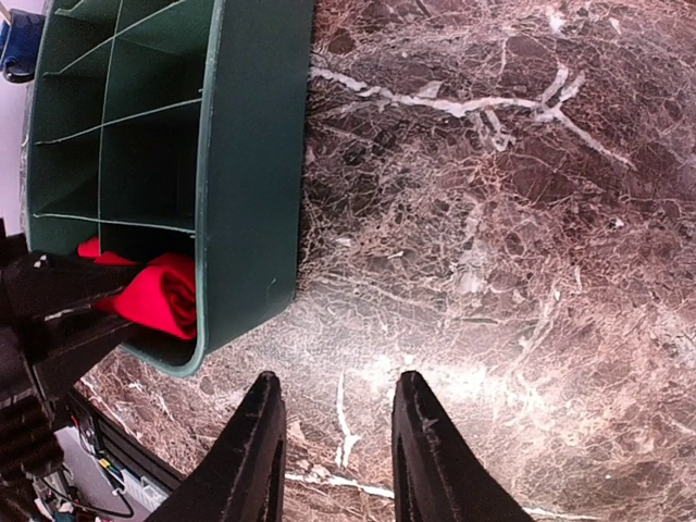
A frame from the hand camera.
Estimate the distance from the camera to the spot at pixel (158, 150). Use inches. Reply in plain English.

Roughly 8.9 in from the viewpoint.

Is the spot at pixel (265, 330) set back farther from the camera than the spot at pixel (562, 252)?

yes

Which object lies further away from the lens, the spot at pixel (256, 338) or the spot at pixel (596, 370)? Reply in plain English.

I think the spot at pixel (256, 338).

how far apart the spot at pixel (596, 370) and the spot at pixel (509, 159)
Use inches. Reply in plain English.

Close to 4.3 in.

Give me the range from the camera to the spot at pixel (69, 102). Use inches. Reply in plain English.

The camera is 9.5 in from the spot at pixel (69, 102).

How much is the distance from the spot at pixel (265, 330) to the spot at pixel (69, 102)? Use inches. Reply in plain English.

It's about 10.1 in.

